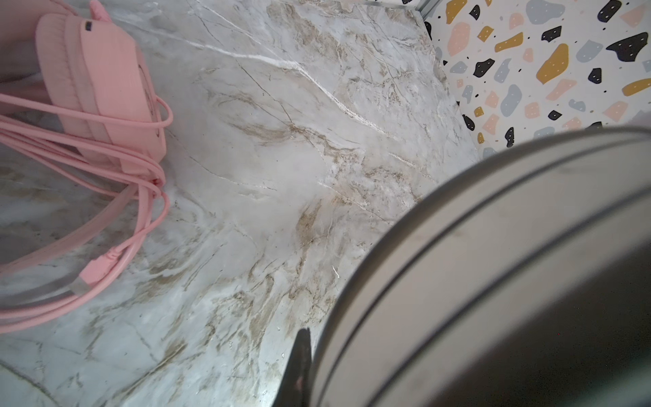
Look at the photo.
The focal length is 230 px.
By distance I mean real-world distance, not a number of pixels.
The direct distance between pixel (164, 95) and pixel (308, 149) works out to 0.175 metres.
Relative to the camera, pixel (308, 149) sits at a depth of 0.326 metres.
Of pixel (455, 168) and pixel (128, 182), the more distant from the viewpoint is pixel (455, 168).
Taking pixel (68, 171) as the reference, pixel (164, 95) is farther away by 0.054 metres.
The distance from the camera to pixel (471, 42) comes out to 0.551 metres.
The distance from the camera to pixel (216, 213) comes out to 0.252 metres.
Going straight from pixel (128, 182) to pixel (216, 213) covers 0.083 metres.
